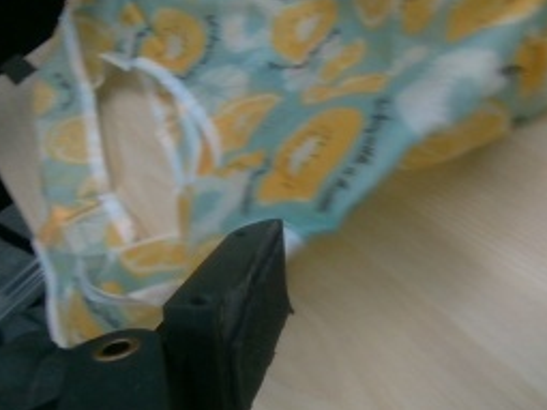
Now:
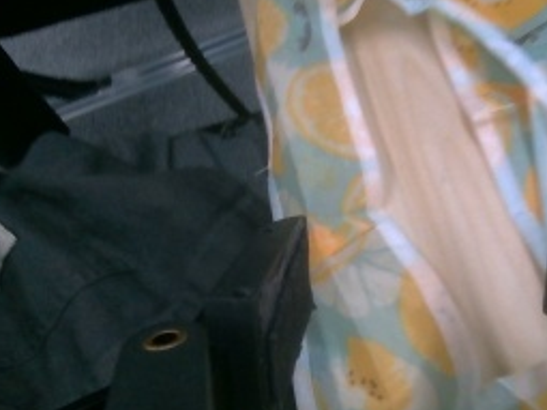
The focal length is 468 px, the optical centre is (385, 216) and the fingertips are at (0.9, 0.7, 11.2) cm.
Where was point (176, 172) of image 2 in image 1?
[4, 347]
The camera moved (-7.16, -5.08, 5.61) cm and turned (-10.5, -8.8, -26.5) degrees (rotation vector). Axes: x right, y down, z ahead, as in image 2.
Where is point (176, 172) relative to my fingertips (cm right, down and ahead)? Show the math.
Match in image 1: (4, 347)
Lens distortion: small
Corrected for the turn = (4, 347) rotated by (10.5, 8.8, 26.5) degrees = (112, 105)
Disparity in y = 105 − 172 = -67 px
Pixels from centre = 105 − 216 = -111 px
Depth = (focal length × move down − pixels from centre × move ahead) ÷ disparity = (468 × (-5.08) − (-111) × 5.61) ÷ (-67) = (-2377.44 − (-622.71)) ÷ (-67) = -1754.73 ÷ (-67) = 26.2 cm
Right of the camera = (x − centre x) × depth ÷ focal length = (176 − 385) × 26.2 ÷ 468 = -11.7 cm
Down from the camera = (y − centre y) × depth ÷ focal length = (172 − 216) × 26.2 ÷ 468 = -2.5 cm
From the fingertips = (right, down, depth) − fingertips = (-11.7, -2.5, 26.2) − (0.9, 0.7, 11.2) = (-12.6, -3.2, 15.0) cm
Is that point where the fingertips would close? no
